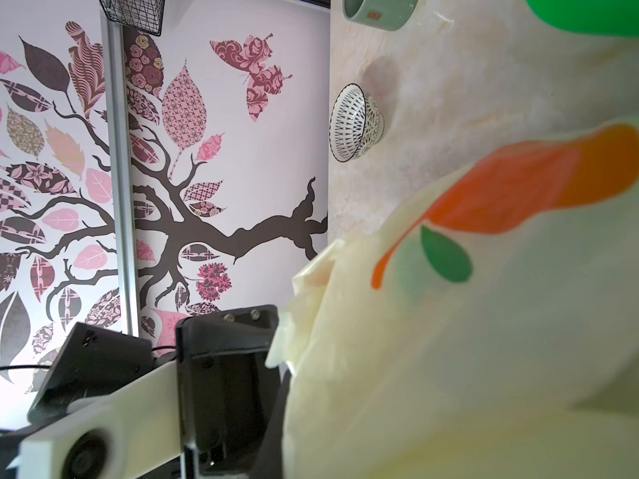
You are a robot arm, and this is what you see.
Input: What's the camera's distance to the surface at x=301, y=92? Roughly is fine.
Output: Approximately 25 inches.
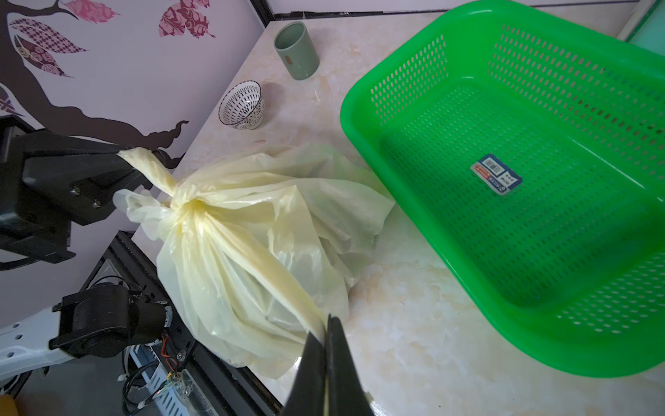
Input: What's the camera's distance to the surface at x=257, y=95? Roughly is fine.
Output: Approximately 22 inches.
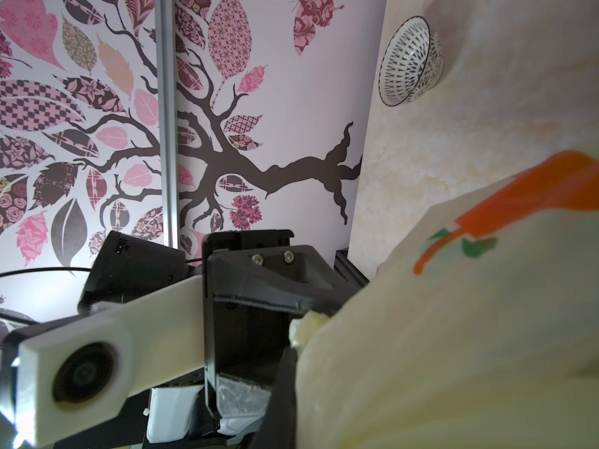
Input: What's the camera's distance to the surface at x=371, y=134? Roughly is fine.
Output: Approximately 22 inches.
